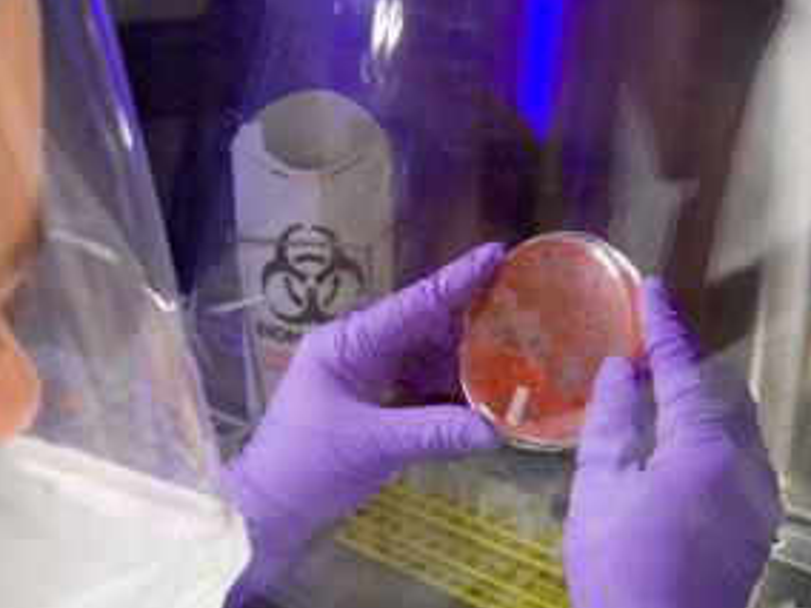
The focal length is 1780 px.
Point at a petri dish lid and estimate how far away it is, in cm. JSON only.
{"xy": [546, 335], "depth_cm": 75.9}
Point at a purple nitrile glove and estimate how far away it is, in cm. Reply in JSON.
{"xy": [666, 560], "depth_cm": 71.5}
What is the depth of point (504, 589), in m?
0.800
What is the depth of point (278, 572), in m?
0.829
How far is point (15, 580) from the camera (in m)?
0.552
